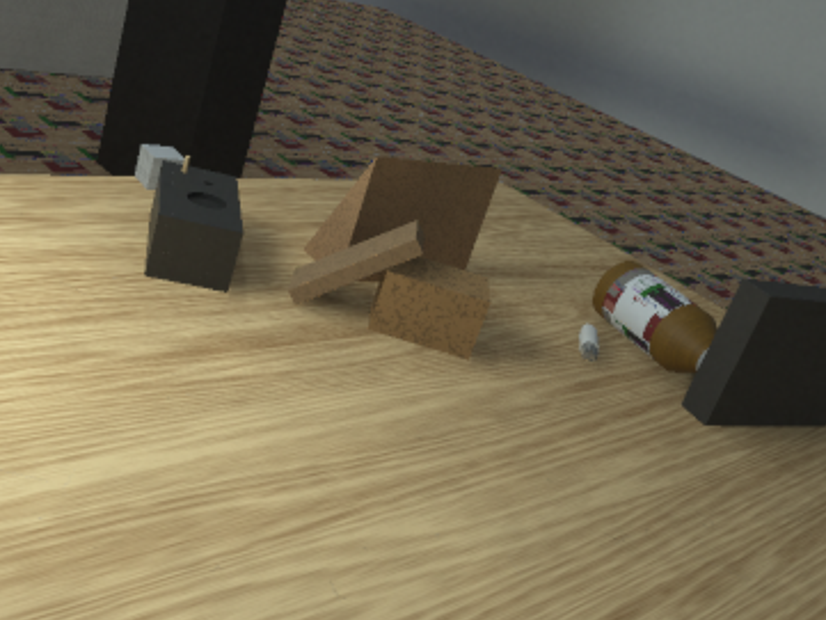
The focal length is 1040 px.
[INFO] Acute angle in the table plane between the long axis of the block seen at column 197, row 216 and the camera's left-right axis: 79 deg
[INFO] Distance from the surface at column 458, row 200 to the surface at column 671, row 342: 8.2 in
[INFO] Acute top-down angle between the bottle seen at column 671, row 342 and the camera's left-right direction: 62 deg
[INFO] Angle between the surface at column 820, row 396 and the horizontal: 90 deg
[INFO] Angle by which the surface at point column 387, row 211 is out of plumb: 0 deg
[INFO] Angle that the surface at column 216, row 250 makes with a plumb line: 0 deg
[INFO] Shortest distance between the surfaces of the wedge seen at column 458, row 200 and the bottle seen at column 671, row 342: 4.5 in
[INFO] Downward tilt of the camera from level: 22 deg
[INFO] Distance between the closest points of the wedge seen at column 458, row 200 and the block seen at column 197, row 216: 2.7 in
